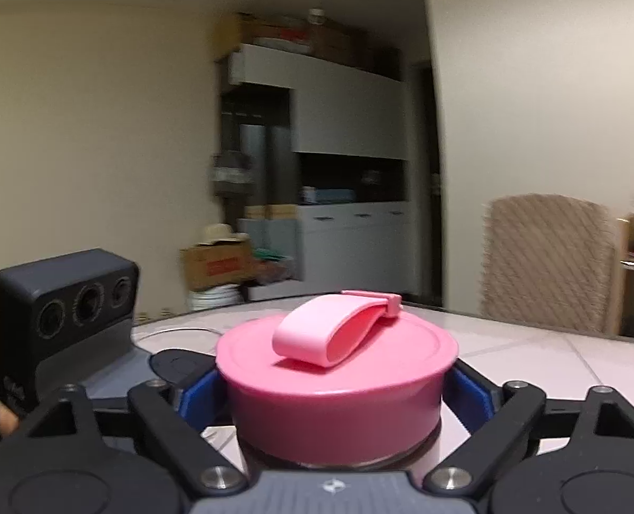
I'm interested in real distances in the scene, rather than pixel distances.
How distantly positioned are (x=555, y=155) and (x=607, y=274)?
0.438m

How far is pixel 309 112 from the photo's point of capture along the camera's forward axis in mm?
2562

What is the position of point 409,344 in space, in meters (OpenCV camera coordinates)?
(0.031, 0.030, 0.129)

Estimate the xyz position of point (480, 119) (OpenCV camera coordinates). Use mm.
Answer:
(600, -519, 1312)

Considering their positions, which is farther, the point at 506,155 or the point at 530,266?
the point at 506,155

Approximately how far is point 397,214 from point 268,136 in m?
1.204

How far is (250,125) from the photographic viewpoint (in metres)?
2.607

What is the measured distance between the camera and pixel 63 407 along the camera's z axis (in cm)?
7.4

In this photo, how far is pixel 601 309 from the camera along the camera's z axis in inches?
35.70

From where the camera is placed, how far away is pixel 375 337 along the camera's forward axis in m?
0.135

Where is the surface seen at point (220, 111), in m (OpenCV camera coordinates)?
(-0.660, -0.987, 2.488)

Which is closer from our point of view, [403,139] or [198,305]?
[198,305]

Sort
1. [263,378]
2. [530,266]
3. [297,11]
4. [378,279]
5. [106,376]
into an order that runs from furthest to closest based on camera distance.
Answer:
[378,279], [297,11], [530,266], [106,376], [263,378]

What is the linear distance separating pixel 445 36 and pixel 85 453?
1696 millimetres

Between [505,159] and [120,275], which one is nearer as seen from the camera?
[120,275]

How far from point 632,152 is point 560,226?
0.354 meters

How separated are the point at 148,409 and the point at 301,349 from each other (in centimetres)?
5.2

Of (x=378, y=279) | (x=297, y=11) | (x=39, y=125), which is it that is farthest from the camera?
(x=378, y=279)

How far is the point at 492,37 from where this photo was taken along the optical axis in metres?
1.203

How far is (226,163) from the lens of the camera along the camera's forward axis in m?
2.463

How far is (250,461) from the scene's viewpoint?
0.116 m

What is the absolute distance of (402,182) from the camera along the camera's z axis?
10.647 feet

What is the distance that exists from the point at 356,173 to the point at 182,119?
4.669 ft
